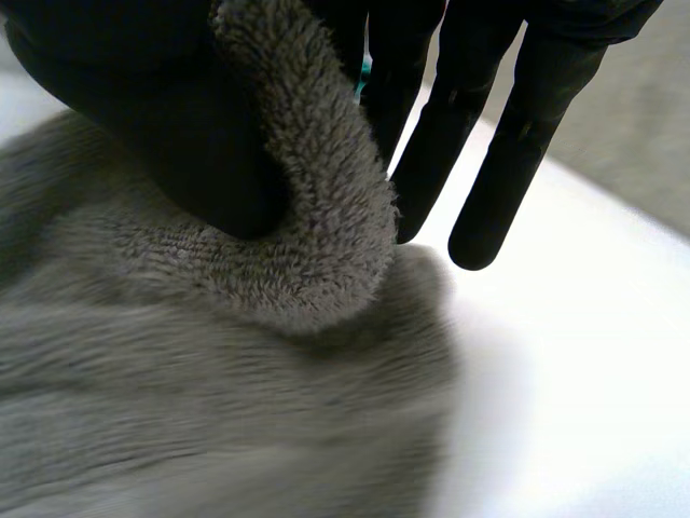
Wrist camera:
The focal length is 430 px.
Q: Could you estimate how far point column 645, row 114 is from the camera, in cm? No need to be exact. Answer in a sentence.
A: Looking through the camera, point column 645, row 114 is about 47 cm away.
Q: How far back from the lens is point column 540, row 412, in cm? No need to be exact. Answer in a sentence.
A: The range from the camera to point column 540, row 412 is 19 cm.
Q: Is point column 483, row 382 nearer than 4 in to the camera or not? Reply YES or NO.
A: NO
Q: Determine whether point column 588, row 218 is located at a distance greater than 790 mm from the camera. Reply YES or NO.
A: NO
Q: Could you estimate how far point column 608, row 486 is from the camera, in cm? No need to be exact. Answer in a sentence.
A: The camera sees point column 608, row 486 at a depth of 17 cm.
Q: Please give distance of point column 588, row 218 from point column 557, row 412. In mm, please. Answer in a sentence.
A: The 3D distance between point column 588, row 218 and point column 557, row 412 comes to 294 mm.
